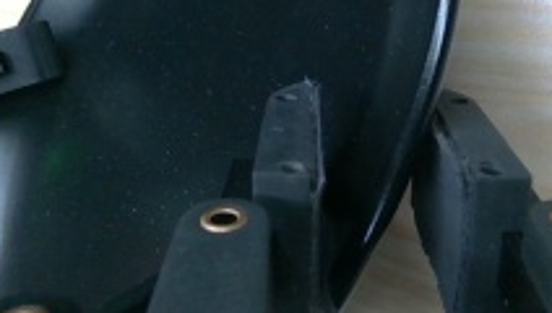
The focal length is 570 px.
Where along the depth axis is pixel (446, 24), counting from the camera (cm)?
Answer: 8.4 cm
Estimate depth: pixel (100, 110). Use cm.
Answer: 21.9 cm
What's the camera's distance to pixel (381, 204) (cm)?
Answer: 8.6 cm
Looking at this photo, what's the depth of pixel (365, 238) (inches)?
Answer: 3.4 in
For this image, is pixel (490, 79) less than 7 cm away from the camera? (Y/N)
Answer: N
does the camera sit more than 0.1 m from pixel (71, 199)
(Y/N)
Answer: Y
